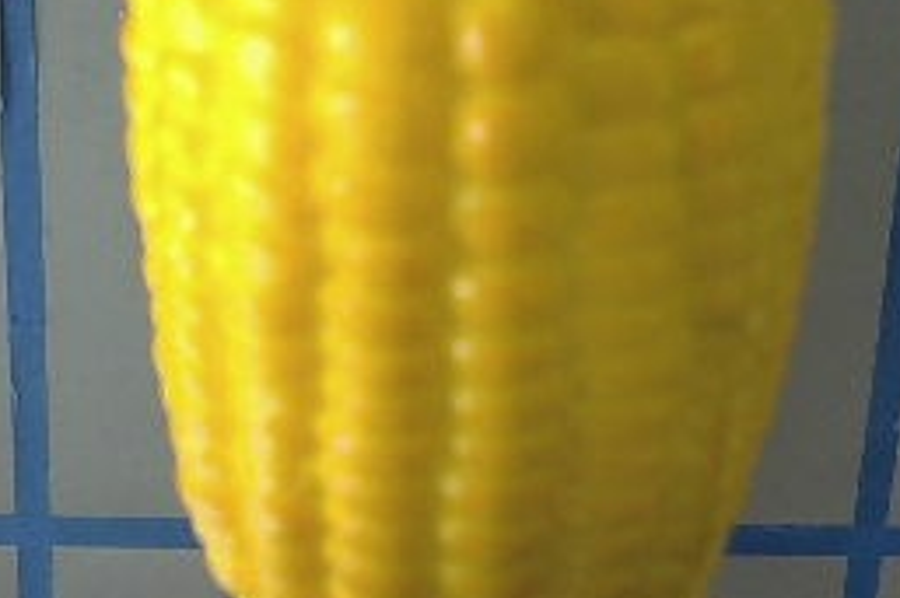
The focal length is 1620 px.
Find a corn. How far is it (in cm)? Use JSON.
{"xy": [474, 43], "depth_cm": 10.4}
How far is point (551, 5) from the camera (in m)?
0.104
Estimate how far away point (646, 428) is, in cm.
11.9
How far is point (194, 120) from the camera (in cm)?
11.5
